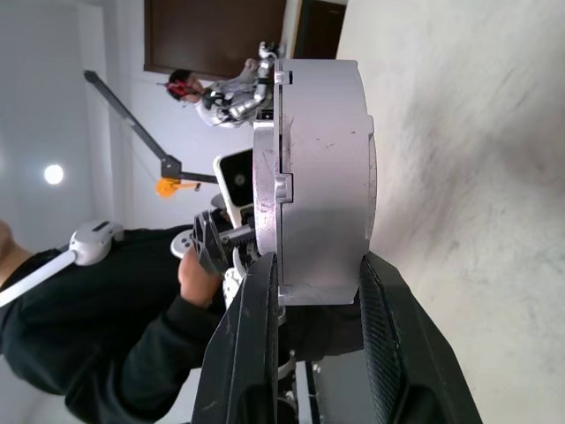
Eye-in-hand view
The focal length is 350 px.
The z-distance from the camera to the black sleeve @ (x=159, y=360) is 20.3 in.
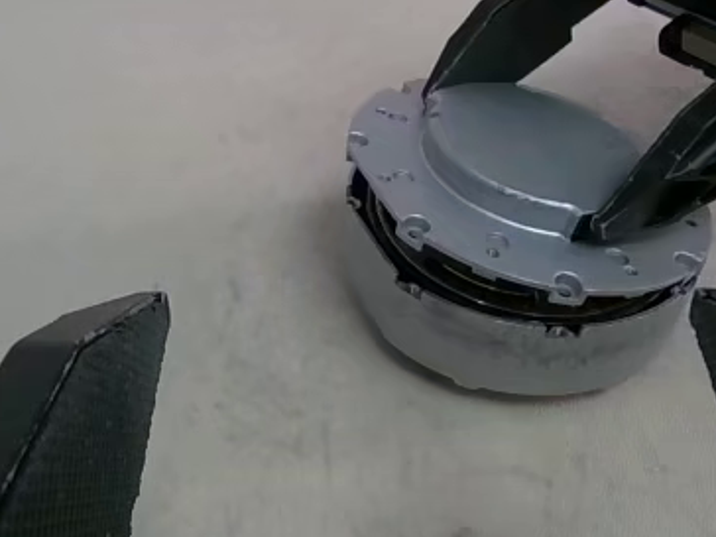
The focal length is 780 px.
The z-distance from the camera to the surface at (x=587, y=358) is 6.8 in.
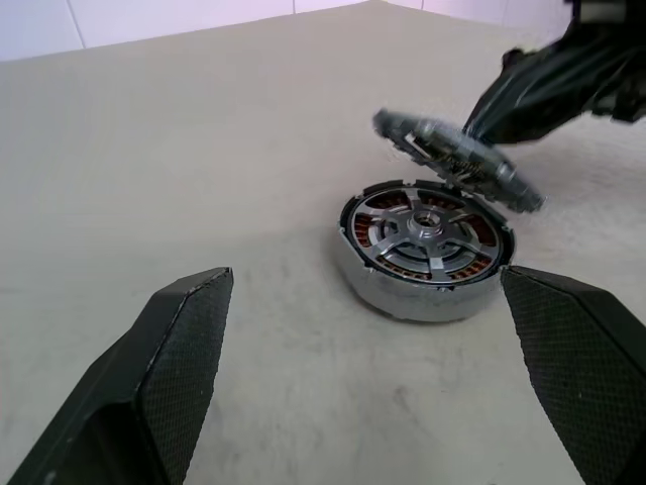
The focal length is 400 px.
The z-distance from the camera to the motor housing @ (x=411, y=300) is 6.5 in.
